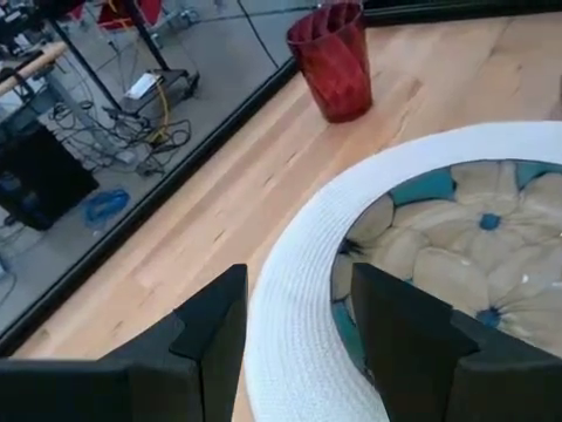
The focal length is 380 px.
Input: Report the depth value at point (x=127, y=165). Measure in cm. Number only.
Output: 263.1
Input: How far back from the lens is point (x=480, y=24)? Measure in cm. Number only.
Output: 51.9
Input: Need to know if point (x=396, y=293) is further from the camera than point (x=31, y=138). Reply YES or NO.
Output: NO.
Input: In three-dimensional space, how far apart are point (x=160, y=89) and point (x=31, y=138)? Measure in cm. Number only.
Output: 114.5
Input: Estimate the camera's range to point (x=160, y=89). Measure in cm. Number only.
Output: 305.4
